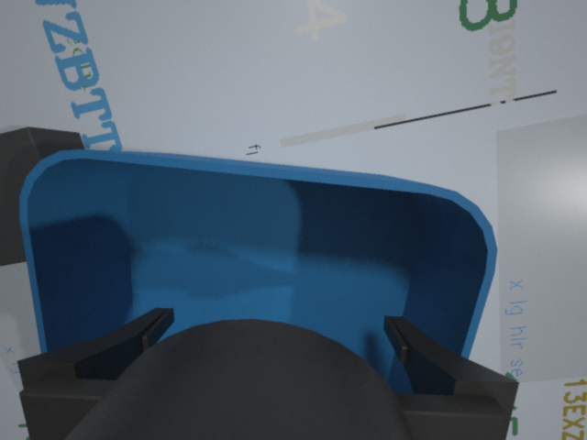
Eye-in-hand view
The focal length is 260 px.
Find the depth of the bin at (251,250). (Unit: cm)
It's about 15.7 centimeters away.
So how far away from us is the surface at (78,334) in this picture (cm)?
Depth: 13.0 centimeters.
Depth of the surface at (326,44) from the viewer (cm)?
I'd estimate 13.1 centimeters.
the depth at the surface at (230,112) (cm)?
About 14.2 centimeters.
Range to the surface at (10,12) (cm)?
Roughly 13.8 centimeters from the viewpoint.
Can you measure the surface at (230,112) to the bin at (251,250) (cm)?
Close to 8.0 centimeters.
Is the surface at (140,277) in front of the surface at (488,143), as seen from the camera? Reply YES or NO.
NO.
